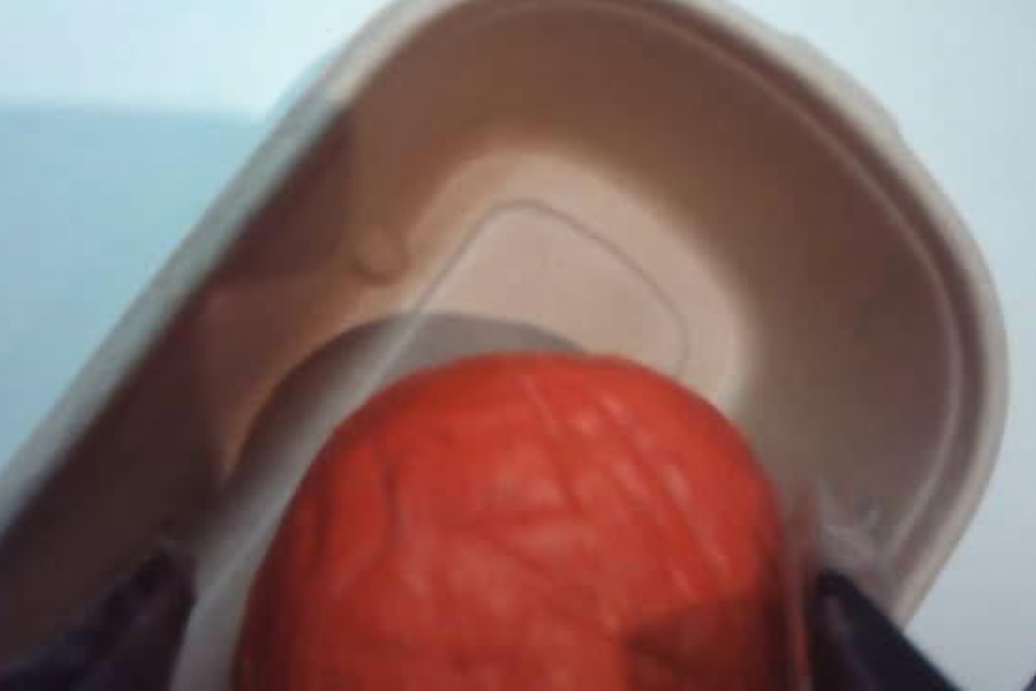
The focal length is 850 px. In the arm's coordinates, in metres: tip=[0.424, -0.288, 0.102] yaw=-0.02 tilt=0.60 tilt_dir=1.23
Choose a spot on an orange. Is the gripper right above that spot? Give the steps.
Orange: pixel (515, 539)
Where the gripper would land: (484, 583)
Gap right in the picture ≈ 0.002 m
Gap up in the picture ≈ 0.006 m
Picture right, in the arm's axes = (cos(yaw), sin(yaw)) = (cos(-0.02), sin(-0.02)) = (1.000, -0.020)
Picture up, in the arm's axes = (-sin(yaw), cos(yaw)) = (0.020, 1.000)
Move = gap right × picture right + gap up × picture up = 0.002 × (1.000, -0.020) + 0.006 × (0.020, 1.000) = (0.002, 0.006) m
Target = tip + move = (0.424, -0.288) + (0.002, 0.006) = (0.426, -0.282) m
Length of the move = √(0.002² + 0.006²) = 0.006 m
Lined up (within 0.02 m)? 0.006 < 0.02, so yes
